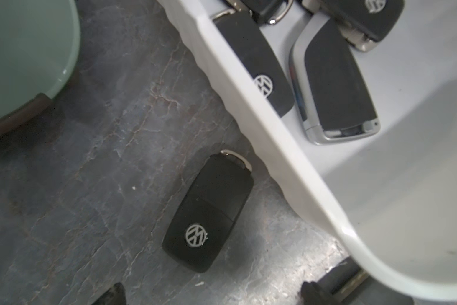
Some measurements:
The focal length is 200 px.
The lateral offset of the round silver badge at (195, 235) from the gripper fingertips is 1 cm to the left.
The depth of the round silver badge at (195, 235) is 11 cm.
